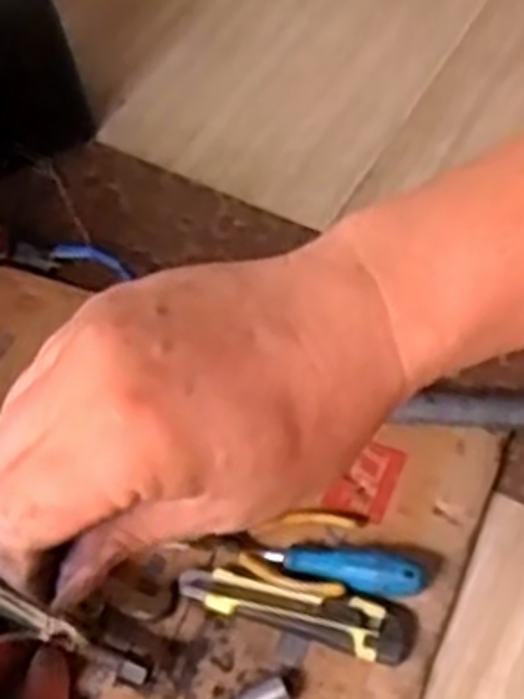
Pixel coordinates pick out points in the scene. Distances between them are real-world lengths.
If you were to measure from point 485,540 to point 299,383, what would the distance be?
572 mm

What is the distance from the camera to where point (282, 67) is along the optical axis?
3.657 feet

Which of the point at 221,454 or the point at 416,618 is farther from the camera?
the point at 416,618

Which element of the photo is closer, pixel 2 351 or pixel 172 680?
pixel 172 680

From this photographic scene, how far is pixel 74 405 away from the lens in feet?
0.98

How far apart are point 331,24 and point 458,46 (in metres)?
0.13

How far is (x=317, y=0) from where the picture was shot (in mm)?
1144

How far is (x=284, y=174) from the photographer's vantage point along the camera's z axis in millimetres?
1049

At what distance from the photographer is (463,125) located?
1.07 meters

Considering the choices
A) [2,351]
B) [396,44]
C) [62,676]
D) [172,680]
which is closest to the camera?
[62,676]

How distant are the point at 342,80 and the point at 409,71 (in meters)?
0.07

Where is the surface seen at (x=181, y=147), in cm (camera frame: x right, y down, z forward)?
(-7.6, -19.2, 109.2)

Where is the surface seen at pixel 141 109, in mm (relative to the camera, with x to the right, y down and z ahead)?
(-117, -235, 1125)

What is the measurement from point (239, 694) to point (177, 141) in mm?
525

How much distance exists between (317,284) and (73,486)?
8.4 centimetres

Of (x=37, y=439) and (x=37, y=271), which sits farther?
(x=37, y=271)

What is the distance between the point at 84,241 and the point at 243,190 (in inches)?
5.90

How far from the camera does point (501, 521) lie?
2.801ft

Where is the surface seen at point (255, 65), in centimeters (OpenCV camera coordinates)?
(-0.6, -27.8, 112.4)

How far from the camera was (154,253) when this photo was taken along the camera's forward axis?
1024mm

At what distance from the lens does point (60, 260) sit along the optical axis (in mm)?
1015

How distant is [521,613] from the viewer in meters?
0.81

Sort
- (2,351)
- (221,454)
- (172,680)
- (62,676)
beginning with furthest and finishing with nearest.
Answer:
(2,351) > (172,680) > (62,676) > (221,454)
